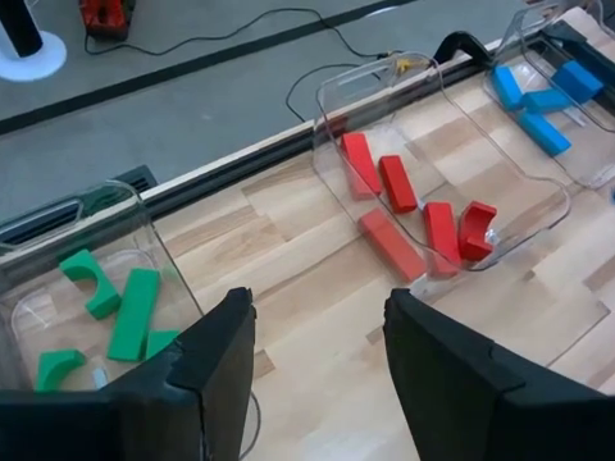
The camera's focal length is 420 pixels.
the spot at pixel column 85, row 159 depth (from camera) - 145 cm
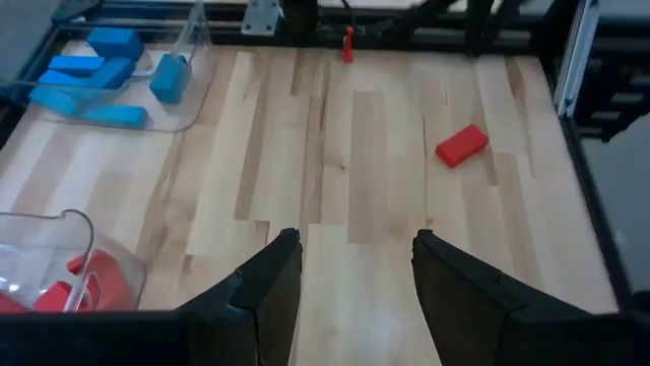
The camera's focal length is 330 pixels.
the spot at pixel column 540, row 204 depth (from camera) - 38 cm
